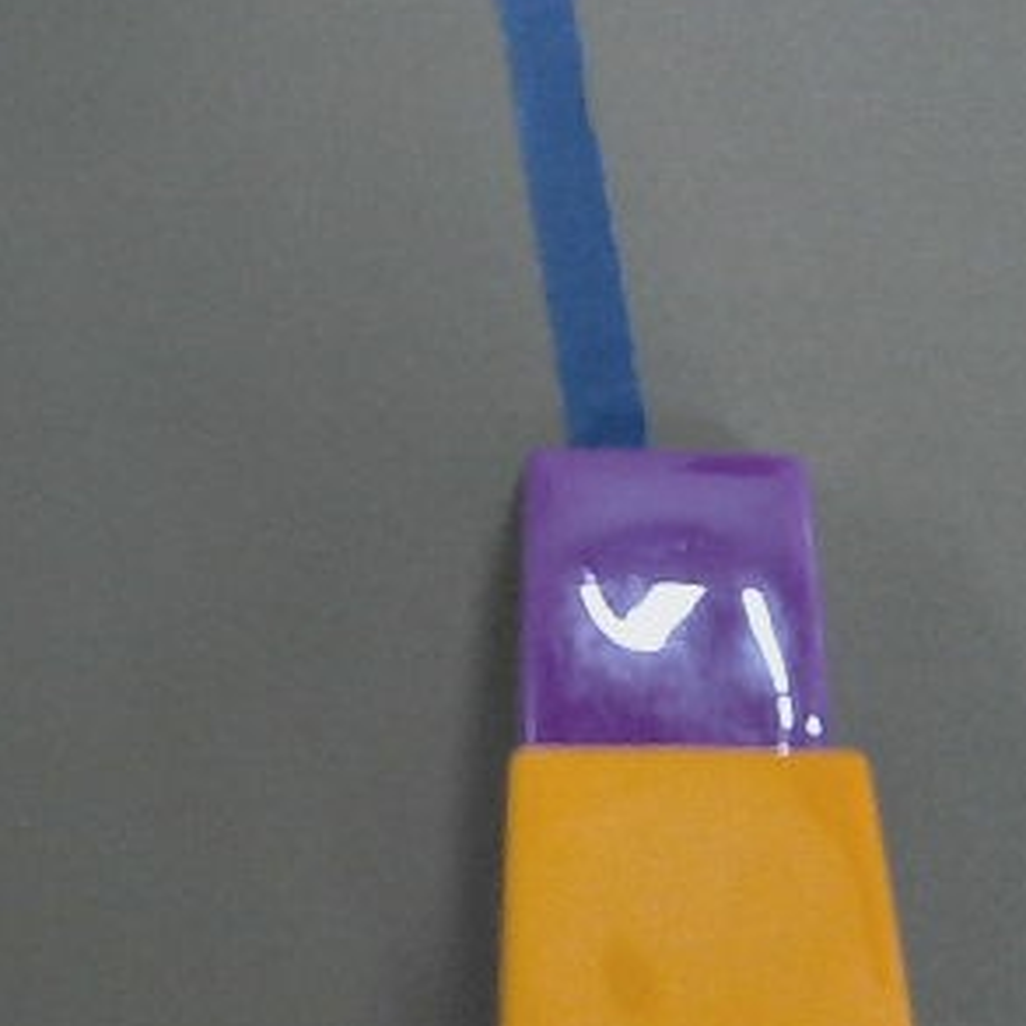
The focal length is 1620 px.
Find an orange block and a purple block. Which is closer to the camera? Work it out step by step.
Orange block: pixel (705, 1006), depth: about 13.5 cm
Purple block: pixel (674, 628), depth: about 17.3 cm
Compare the depths: 13.5 < 17.3
Answer: orange block
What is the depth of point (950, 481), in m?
0.200
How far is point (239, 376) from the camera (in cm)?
19.9
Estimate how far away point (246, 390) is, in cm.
19.9
